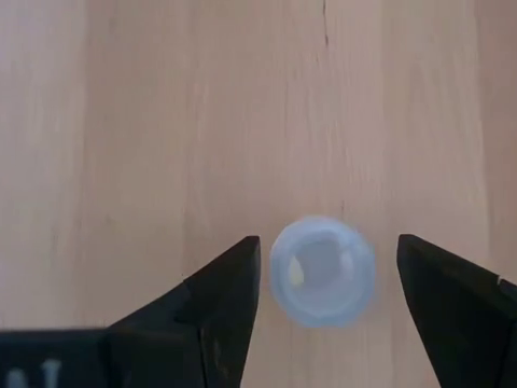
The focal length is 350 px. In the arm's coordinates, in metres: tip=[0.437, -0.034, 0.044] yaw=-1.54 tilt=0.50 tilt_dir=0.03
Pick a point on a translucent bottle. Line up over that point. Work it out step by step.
Translucent bottle: pixel (322, 271)
Where the gripper would land: (325, 249)
Gap right in the image ≈ -0.001 m
Gap up in the image ≈ -0.010 m
Image right, in the arm's axes = (cos(yaw), sin(yaw)) = (cos(-1.54), sin(-1.54)) = (0.031, -1.000)
Image up, in the arm's axes = (-sin(yaw), cos(yaw)) = (1.000, 0.031)
Move = gap right × image right + gap up × image up = -0.001 × (0.031, -1.000) + (-0.010) × (1.000, 0.031) = (-0.010, 0.001) m
Goal = tip + move = (0.437, -0.034) + (-0.010, 0.001) = (0.427, -0.033) m
Length of the move = √((-0.010)² + 0.001²) = 0.010 m
Lined up before the move (within 0.02 m)? 0.010 < 0.02, so yes
